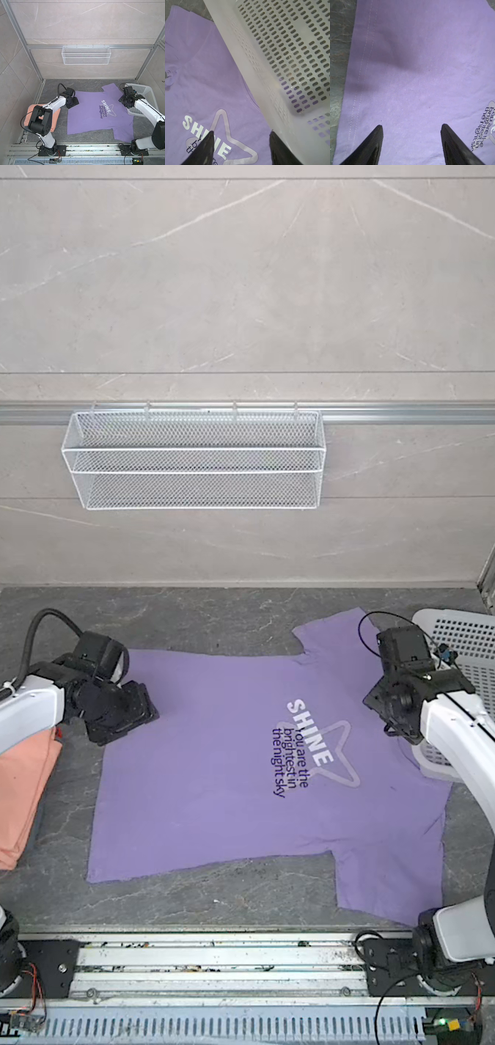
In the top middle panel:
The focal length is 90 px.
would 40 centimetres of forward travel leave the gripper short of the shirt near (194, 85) no
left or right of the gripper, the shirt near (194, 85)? left
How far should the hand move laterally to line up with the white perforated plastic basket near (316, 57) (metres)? 0.142 metres to the right
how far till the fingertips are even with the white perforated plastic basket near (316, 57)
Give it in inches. 4.5 inches
